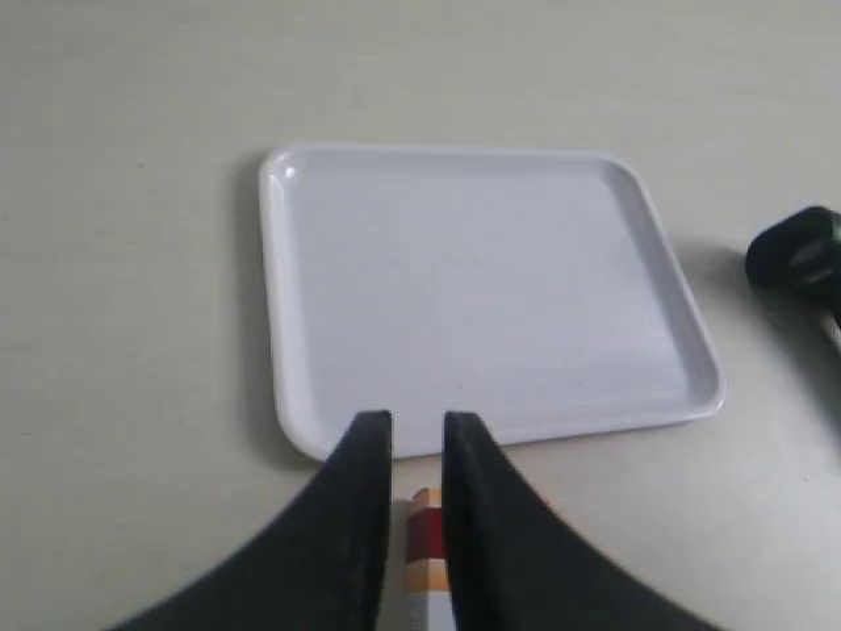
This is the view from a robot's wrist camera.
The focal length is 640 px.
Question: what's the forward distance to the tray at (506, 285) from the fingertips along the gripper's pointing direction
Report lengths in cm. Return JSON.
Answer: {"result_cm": 26.1}

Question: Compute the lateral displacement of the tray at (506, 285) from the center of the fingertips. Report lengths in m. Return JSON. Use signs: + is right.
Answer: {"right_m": 0.051}

